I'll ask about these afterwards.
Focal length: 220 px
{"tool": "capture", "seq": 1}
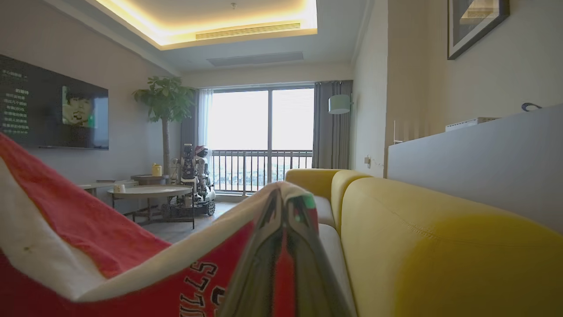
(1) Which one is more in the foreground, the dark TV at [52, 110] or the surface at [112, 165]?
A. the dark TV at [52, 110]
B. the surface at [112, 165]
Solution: A.
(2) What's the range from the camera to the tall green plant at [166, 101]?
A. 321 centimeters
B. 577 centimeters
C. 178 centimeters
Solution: A.
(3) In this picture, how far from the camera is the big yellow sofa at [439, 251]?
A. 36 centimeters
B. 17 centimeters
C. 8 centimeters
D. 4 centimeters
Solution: A.
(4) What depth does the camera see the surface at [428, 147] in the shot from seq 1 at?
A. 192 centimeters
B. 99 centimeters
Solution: B.
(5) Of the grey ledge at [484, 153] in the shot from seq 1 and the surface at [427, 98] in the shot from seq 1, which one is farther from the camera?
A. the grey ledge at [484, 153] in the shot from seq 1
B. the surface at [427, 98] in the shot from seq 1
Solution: B.
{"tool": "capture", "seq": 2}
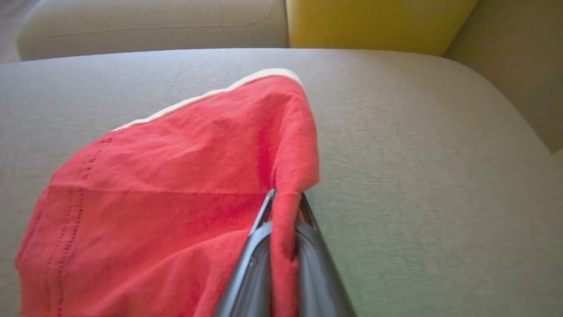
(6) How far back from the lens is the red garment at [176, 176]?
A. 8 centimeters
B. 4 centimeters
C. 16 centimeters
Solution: C.
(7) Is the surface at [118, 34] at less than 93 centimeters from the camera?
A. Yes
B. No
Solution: A.
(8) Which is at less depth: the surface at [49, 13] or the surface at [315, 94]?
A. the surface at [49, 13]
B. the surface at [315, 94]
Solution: B.
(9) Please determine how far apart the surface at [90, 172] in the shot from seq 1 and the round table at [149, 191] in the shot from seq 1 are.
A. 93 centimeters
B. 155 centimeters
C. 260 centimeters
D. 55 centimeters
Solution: A.
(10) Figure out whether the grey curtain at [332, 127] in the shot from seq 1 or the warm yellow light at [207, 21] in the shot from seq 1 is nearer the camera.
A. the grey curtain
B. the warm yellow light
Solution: B.
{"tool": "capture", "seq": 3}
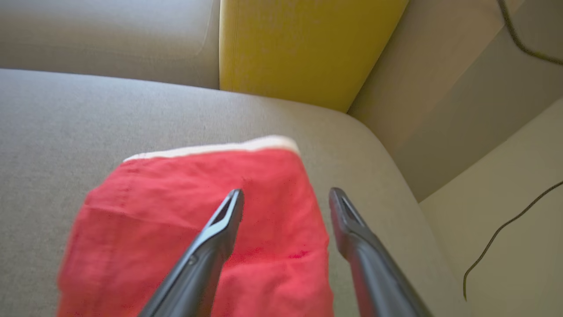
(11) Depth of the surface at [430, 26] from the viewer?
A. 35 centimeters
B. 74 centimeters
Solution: A.
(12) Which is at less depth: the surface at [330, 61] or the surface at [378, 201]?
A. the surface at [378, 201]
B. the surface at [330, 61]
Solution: A.
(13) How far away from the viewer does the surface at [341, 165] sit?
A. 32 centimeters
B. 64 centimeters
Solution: A.
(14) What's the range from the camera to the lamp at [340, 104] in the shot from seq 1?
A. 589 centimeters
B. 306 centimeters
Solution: B.
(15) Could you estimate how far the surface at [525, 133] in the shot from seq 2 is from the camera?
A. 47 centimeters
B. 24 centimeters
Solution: B.
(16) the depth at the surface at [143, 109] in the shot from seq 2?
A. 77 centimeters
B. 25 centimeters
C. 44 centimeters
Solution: B.
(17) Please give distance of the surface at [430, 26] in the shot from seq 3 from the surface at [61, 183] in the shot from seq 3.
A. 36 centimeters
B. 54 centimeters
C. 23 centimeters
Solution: B.
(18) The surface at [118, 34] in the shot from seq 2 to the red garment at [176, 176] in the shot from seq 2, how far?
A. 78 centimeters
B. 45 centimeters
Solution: B.
